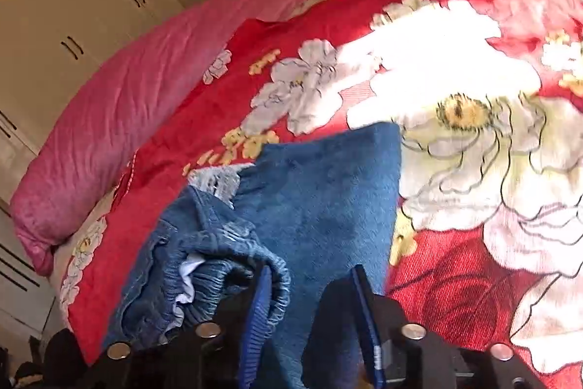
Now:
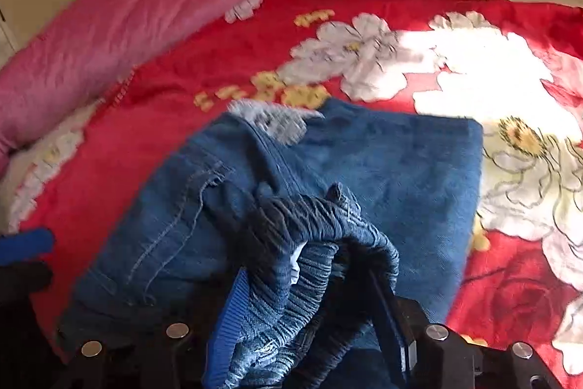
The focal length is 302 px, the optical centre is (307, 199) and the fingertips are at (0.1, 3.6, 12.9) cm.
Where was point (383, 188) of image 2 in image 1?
[300, 217]
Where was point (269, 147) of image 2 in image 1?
[204, 205]
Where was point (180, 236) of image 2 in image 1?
[139, 286]
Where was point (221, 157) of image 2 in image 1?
[174, 223]
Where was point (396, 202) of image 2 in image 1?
[312, 226]
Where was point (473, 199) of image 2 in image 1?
[384, 206]
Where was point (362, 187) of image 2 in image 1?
[286, 219]
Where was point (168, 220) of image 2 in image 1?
[136, 277]
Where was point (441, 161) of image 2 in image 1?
[347, 177]
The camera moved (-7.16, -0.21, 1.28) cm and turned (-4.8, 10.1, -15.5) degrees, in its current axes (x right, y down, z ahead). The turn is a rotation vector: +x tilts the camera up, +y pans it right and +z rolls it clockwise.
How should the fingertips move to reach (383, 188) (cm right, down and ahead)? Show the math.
Same point in image 1: (300, 217)
Lens distortion: small
Without the rotation = (300, 217) rotated by (4.8, -10.1, 15.5) degrees = (245, 182)
Shift in x = 245 - 383 = -138 px
Pixels from centre = 245 - 307 = -62 px
Depth = (focal length · move right - pixels from centre · move ahead) / shift = (302 · (-7.16) - (-62) · 1.28) / (-138) = (-2162.32 - (-79.36)) / (-138) = -2082.96 / (-138) = 15.1 cm
Right of the camera = (x - centre x) · depth / focal length = (383 - 307) · 15.1 / 302 = 3.8 cm
Down from the camera = (y - centre y) · depth / focal length = (188 - 199) · 15.1 / 302 = -0.5 cm
From the fingertips = (right, down, depth) - fingertips = (3.8, -0.5, 15.1) - (0.1, 3.6, 12.9) = (3.7, -4.1, 2.2) cm
Would the fingertips close on that exact spot? no
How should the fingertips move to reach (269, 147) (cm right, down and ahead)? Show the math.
Same point in image 1: (204, 205)
Lens distortion: small
Without the rotation = (204, 205) rotated by (4.8, -10.1, 15.5) degrees = (146, 142)
Shift in x = 146 - 269 = -123 px
Pixels from centre = 146 - 307 = -161 px
Depth = (focal length · move right - pixels from centre · move ahead) / shift = (302 · (-7.16) - (-161) · 1.28) / (-123) = (-2162.32 - (-206.08)) / (-123) = -1956.24 / (-123) = 15.9 cm
Right of the camera = (x - centre x) · depth / focal length = (269 - 307) · 15.9 / 302 = -2.0 cm
Down from the camera = (y - centre y) · depth / focal length = (147 - 199) · 15.9 / 302 = -2.7 cm
From the fingertips = (right, down, depth) - fingertips = (-2.0, -2.7, 15.9) - (0.1, 3.6, 12.9) = (-2.1, -6.3, 3.0) cm
Would the fingertips close on that exact spot? no
